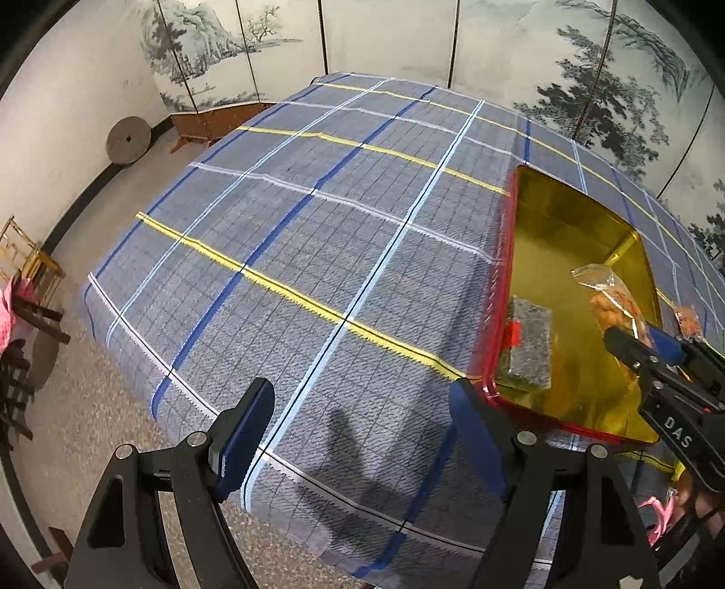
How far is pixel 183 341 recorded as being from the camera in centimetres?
19.6

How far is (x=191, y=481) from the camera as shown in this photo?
5.3 centimetres

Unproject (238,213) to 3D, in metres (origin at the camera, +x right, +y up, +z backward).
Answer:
(-0.129, 0.099, -0.260)

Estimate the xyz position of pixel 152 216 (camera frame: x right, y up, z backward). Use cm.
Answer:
(-27.2, 11.9, -27.3)

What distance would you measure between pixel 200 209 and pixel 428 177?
26.2cm

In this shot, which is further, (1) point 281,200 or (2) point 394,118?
(2) point 394,118

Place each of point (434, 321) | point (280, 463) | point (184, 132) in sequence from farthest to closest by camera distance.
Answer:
1. point (184, 132)
2. point (434, 321)
3. point (280, 463)

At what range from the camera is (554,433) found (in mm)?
155

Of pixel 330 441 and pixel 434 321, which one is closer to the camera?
pixel 330 441

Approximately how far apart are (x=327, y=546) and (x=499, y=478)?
13.7 centimetres

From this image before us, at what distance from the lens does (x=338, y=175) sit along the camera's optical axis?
28.1 cm

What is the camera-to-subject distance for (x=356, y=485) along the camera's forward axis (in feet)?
0.487

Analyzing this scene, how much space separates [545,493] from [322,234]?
237 millimetres

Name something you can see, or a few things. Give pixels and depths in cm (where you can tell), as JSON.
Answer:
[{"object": "grey packet", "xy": [527, 348], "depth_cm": 15.8}, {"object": "twist packet", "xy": [607, 299]}]

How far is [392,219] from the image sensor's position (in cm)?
24.8

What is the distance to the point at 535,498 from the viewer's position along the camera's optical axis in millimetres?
47

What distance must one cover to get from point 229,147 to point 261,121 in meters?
0.087

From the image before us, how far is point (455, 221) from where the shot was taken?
24.6 cm
